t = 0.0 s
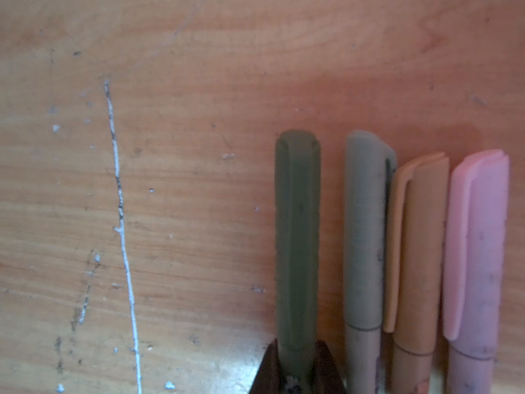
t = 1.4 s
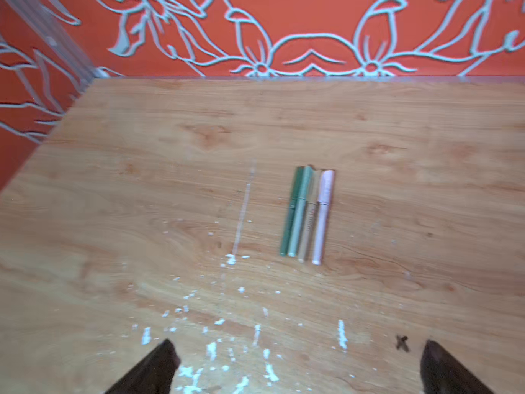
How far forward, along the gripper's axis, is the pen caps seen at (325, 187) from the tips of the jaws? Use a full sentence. The approach depth from the fingertips to the pen caps seen at (325, 187) is about 29.0 cm.
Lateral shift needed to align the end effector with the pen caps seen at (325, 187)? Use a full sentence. For the fingers to line up with the pen caps seen at (325, 187), the hand should shift 4.6 cm to the right.
